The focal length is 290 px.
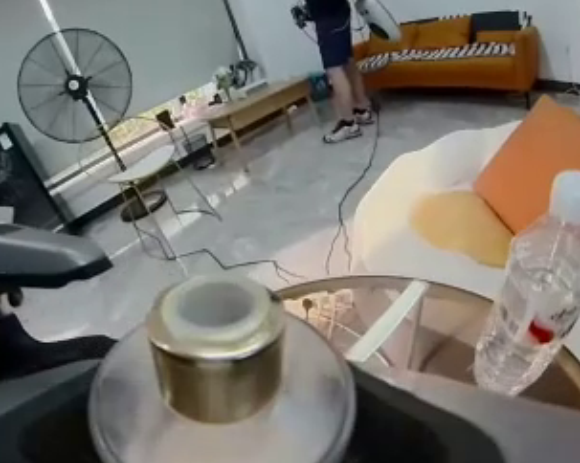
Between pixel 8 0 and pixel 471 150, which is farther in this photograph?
pixel 8 0

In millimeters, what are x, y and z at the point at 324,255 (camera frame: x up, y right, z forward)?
(-98, 143, 1203)

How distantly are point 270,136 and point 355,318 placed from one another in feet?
8.25

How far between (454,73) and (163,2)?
271.0 centimetres

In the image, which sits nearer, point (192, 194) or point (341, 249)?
point (341, 249)

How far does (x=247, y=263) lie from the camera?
4.206 feet

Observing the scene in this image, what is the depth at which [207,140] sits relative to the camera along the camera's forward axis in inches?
108.12

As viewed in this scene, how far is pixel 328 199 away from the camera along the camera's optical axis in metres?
1.55

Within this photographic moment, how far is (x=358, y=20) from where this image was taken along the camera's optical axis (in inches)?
112.19

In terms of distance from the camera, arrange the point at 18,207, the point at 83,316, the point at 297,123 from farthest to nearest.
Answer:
the point at 297,123
the point at 18,207
the point at 83,316

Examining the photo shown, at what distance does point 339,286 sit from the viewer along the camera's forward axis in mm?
458

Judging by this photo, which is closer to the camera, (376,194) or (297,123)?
(376,194)

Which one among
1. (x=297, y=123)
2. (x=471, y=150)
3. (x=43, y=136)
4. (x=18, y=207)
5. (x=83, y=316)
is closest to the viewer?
(x=471, y=150)

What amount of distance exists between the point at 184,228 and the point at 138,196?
900 millimetres

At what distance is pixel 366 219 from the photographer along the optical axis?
985mm

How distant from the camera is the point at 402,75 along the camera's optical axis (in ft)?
7.72

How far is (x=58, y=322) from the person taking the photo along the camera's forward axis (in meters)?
1.21

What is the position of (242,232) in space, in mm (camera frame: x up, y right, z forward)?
(-5, -248, 1495)

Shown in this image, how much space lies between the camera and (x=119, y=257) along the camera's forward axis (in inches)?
63.23

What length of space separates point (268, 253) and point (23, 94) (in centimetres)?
184.9

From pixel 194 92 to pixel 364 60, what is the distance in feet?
5.90

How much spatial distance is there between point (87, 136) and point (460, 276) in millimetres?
2265

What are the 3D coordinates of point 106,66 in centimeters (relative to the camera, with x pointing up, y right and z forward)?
(120.6, -126.4, 160.6)
